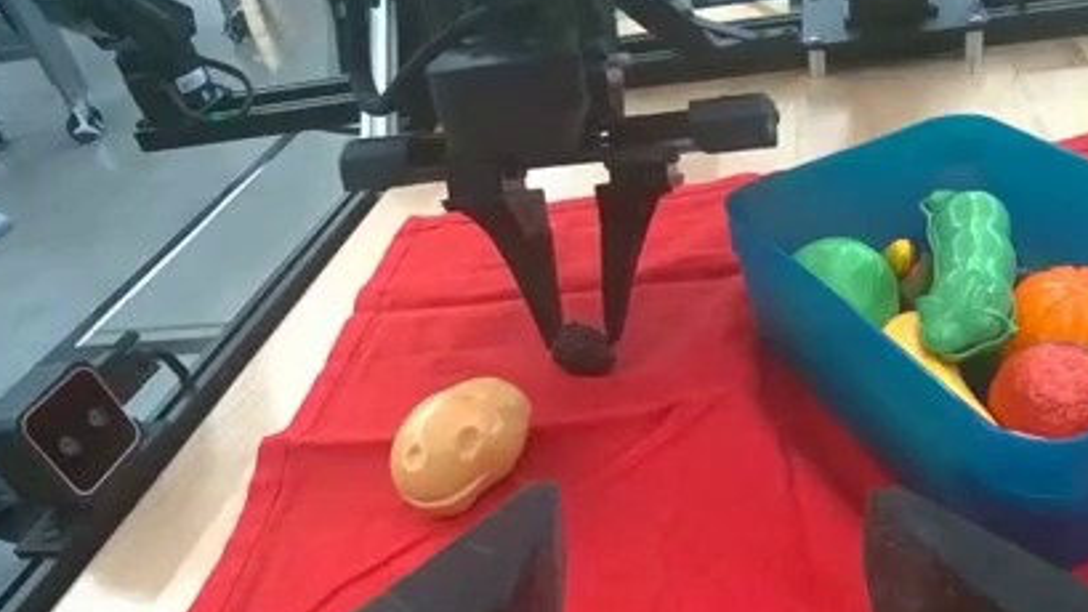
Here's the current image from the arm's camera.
Work out how far the tan potato is from the camera's viewpoint.
Answer:
Estimated at 31.6 cm.
Not the length, the width: how wide is the tan potato?
Answer:
Around 4.2 cm across.
Compute the norm of the vector from the blue tupperware at column 1068, row 496 to the tan potato at column 461, row 437.
Answer:
Estimated: 20.1 cm.
The tan potato, length end to end?
Answer:
Around 5.9 cm, longest side.
